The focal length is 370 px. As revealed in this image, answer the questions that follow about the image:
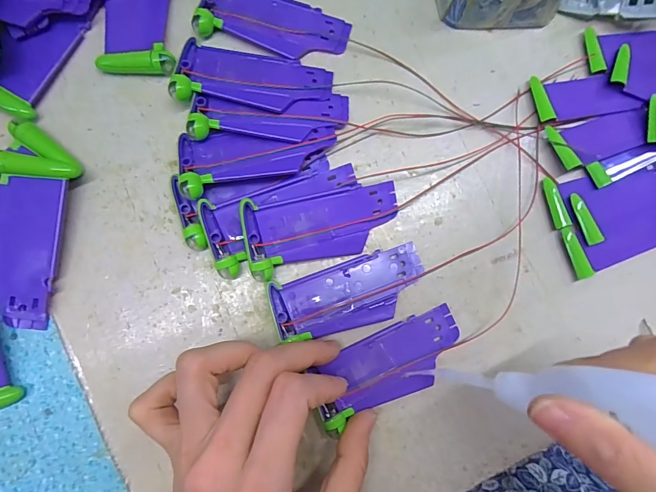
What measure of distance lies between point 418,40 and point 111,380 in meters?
0.272

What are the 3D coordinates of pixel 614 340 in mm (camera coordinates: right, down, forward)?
(170, 56, 224)

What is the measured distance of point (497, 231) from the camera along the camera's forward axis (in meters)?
0.230

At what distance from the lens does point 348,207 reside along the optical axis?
0.705 feet

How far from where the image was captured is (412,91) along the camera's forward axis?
237mm

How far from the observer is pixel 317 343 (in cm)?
19.5

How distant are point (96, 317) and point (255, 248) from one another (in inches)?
3.76

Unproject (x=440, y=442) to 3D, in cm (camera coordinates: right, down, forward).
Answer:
(6.3, 11.0, 21.0)

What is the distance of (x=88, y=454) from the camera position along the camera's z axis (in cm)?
19.2

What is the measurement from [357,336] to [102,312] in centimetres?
14.3

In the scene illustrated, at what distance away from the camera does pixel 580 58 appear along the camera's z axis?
246 mm

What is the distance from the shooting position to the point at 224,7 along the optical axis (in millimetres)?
228

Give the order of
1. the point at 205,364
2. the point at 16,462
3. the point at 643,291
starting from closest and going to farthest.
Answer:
the point at 205,364 < the point at 16,462 < the point at 643,291

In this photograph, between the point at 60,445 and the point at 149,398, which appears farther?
the point at 60,445

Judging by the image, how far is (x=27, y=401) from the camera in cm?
19.2

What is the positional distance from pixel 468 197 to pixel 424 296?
0.067 m

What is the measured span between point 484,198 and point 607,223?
0.076 meters

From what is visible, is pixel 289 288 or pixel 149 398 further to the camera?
pixel 289 288

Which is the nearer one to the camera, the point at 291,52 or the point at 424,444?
the point at 424,444

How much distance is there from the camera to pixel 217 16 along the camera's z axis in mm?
226

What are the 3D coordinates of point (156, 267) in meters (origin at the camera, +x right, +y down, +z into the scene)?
(-0.097, 0.012, 0.210)

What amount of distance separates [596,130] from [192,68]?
25.1 centimetres

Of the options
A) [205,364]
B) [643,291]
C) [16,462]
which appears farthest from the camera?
[643,291]
